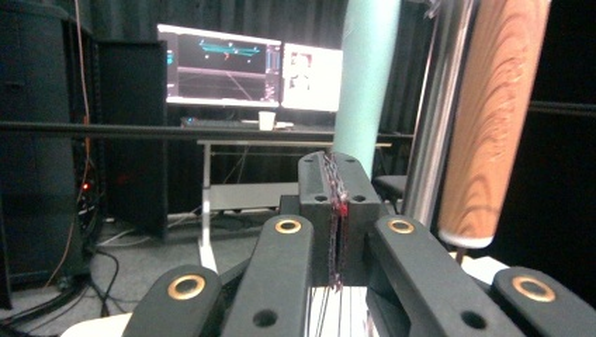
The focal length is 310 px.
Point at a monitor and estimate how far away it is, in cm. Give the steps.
Location: (224, 66)
Endpoints: (167, 63), (280, 69)
Size in the image = √((280 − 167)² + (69 − 63)²) = 113 px
Actual size ≈ 53.5 cm
Depth = focal length × actual size ÷ size in the image = 310 × 53.5 ÷ 113 = 146.8 cm
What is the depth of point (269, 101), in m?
1.591
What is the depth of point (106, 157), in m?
1.713
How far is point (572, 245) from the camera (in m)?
1.100
